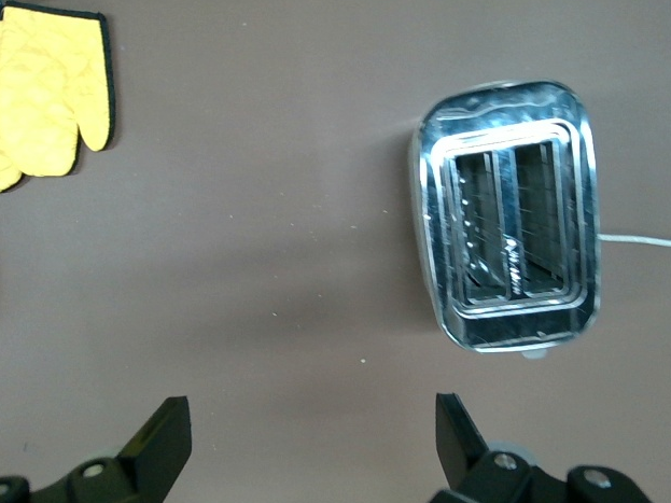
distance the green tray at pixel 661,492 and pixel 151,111 I can't spot any green tray.
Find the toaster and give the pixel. 509,217
